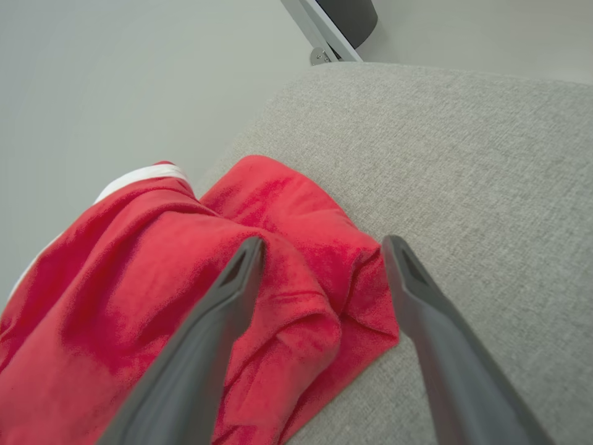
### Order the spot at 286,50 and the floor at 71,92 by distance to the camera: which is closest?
the floor at 71,92

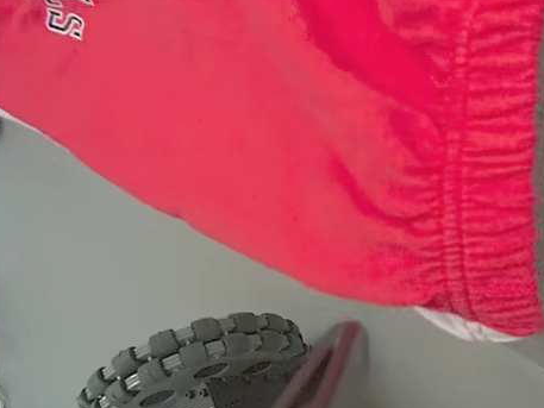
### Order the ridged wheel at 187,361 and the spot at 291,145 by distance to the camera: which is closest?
the spot at 291,145

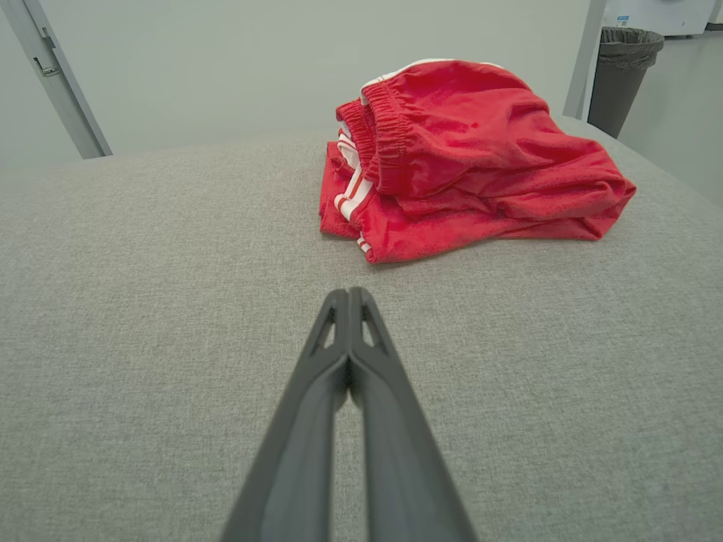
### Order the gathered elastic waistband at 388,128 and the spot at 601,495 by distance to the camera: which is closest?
the spot at 601,495

